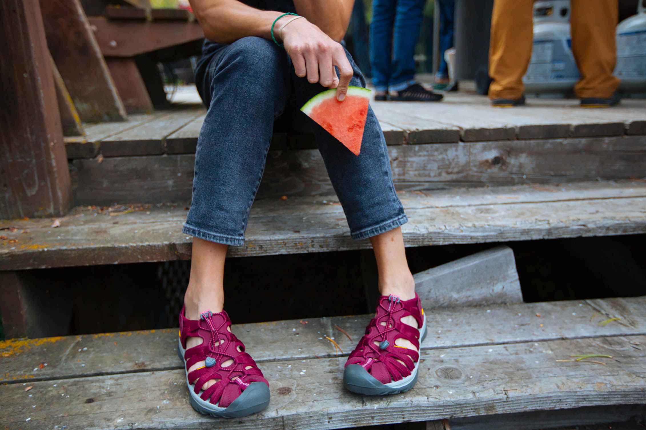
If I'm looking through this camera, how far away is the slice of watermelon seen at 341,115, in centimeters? Somewhere near 118.8 cm.
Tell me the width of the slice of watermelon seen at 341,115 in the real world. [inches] I'd say 5.0 in.
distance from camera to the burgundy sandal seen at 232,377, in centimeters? Looks like 108.3 cm.
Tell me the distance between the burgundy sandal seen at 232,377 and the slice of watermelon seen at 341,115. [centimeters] 59.0 cm
